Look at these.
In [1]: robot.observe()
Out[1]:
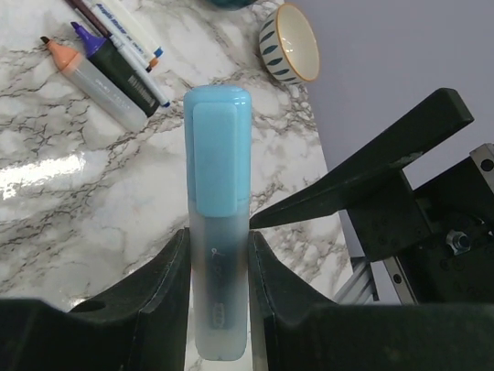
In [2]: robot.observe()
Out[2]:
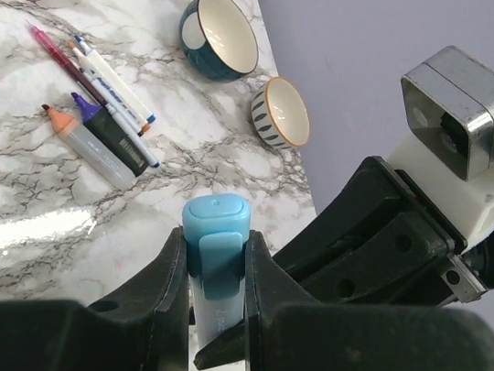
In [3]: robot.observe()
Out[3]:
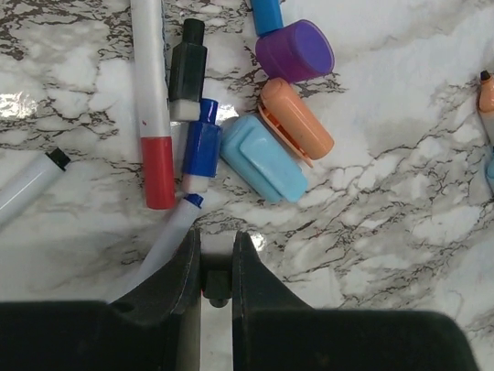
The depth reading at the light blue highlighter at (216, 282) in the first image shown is 5.6 inches.
